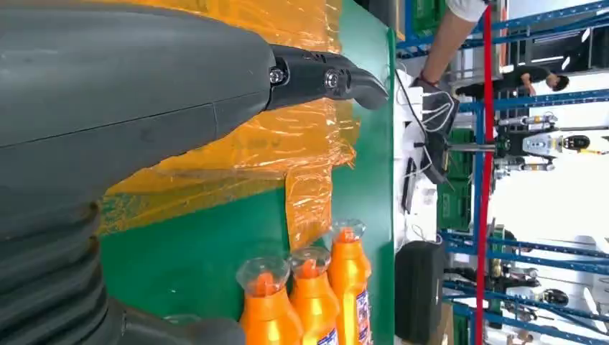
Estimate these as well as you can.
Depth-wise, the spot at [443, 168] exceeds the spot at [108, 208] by 81.3cm.
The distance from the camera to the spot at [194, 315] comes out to 32.7cm.
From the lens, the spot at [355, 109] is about 63.5cm away.
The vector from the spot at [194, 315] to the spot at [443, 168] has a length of 96.7cm.
